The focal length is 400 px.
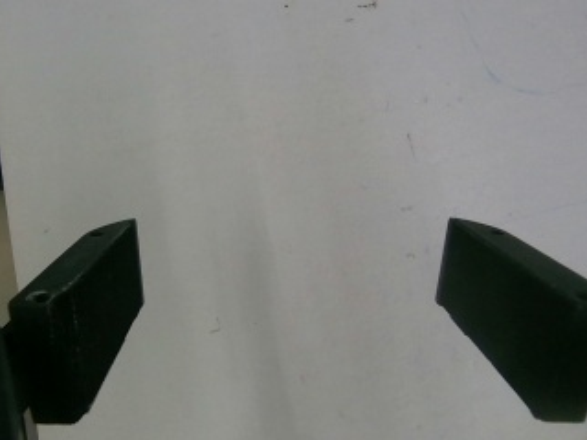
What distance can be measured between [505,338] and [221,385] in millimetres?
160

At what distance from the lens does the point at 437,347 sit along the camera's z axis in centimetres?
22.6

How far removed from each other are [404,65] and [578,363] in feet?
0.727

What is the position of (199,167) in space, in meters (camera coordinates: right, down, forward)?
(-0.055, -0.030, 0.226)

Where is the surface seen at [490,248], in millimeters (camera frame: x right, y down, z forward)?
(41, 6, 88)

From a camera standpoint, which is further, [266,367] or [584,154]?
[584,154]

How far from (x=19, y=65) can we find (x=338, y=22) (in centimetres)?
19.8

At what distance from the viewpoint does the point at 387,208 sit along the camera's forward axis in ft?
0.778

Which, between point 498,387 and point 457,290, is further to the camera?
point 498,387

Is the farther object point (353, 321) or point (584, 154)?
point (584, 154)

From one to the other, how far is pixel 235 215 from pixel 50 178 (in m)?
0.107

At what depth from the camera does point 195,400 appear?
0.667ft

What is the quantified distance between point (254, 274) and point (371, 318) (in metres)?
0.069

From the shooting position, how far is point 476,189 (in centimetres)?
24.6

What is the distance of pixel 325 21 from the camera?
0.255 metres

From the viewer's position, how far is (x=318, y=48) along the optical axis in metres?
0.250

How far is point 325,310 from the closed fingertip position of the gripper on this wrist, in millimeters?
118

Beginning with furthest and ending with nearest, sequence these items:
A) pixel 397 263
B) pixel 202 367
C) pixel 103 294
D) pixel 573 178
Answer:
pixel 573 178, pixel 397 263, pixel 202 367, pixel 103 294

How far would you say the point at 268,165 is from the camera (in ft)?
0.761

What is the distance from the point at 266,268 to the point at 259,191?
4.4 centimetres

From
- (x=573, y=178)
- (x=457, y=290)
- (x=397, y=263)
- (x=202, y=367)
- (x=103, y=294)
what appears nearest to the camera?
(x=103, y=294)

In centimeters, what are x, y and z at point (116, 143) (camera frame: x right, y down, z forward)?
(-10.3, -4.4, 22.2)

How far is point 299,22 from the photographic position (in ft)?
0.827

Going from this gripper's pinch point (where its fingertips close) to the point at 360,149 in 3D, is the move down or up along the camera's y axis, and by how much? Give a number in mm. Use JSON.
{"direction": "up", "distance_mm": 48}

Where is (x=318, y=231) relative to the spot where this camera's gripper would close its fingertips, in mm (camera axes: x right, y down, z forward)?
(16, 0, 116)

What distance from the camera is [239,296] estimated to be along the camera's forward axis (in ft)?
0.709

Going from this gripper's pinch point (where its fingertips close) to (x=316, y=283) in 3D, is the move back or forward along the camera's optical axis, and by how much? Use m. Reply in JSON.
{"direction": "forward", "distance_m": 0.111}
